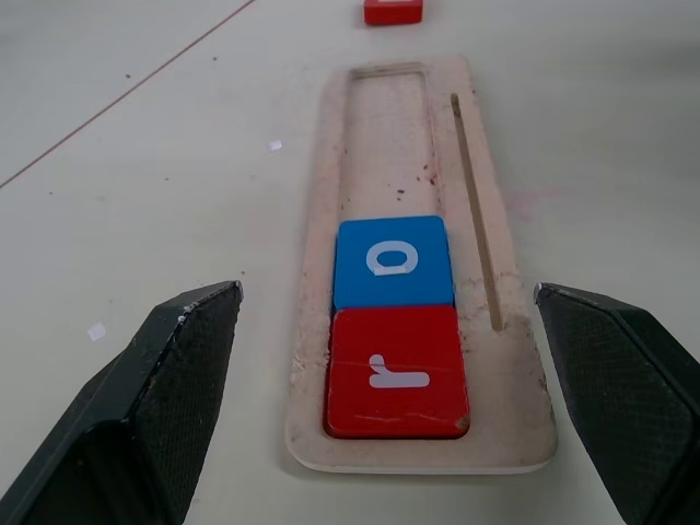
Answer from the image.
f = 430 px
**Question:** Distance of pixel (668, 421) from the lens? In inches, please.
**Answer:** Approximately 2.4 inches.

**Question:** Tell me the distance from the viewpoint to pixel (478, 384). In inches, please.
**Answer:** Looks like 3.8 inches.

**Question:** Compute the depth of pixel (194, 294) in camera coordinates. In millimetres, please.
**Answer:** Somewhere near 85 millimetres.

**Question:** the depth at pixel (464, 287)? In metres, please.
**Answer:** It's about 0.114 metres away.

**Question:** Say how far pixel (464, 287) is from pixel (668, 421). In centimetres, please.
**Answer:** Approximately 5.8 centimetres.

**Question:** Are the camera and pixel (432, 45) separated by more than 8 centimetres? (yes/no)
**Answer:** yes

